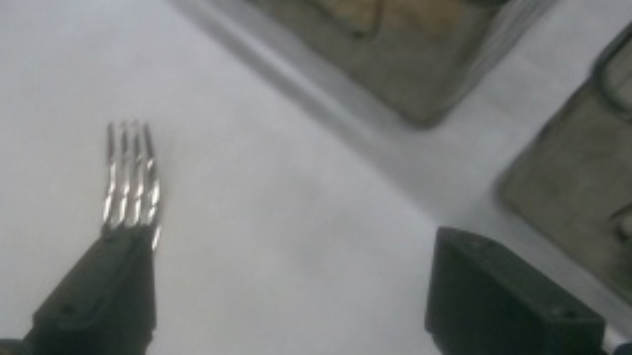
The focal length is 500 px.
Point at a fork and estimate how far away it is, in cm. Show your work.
Position in the image: (132, 199)
Opposite edges: (109, 183), (157, 185)
Size in the image = √((157 − 109)² + (185 − 183)²) = 48 px
True size ≈ 2.1 cm
Depth = focal length × true size ÷ size in the image = 500 × 2.1 ÷ 48 = 21.9 cm
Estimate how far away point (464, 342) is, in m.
0.09
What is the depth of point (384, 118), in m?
0.21
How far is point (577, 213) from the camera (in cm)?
16.2
